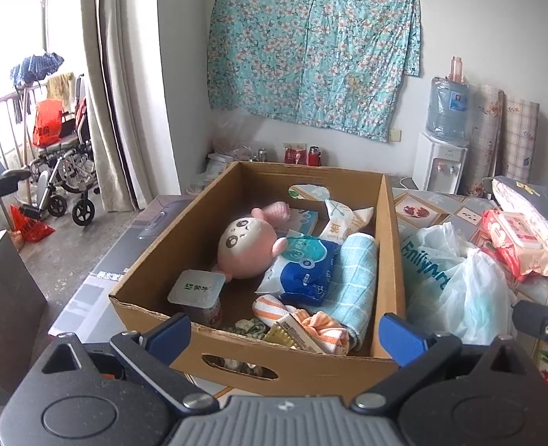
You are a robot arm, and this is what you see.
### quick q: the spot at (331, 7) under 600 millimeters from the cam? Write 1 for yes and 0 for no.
0

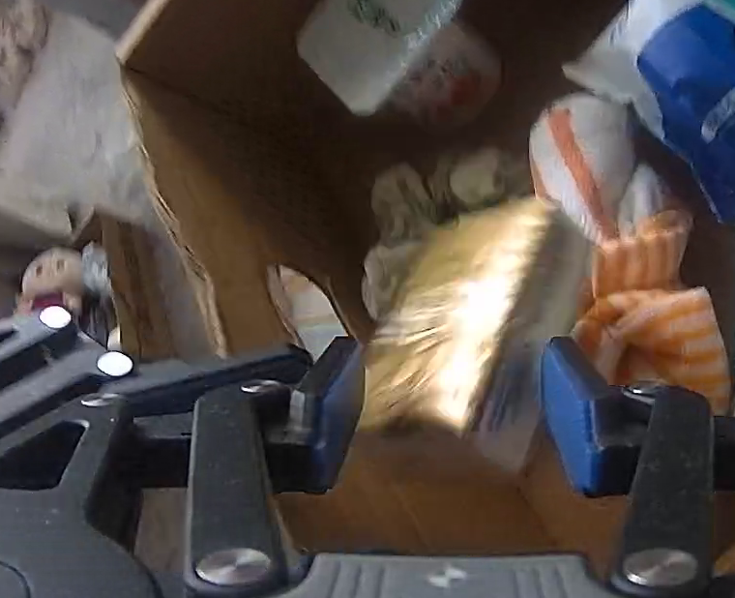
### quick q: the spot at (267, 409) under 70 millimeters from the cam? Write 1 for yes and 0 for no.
0

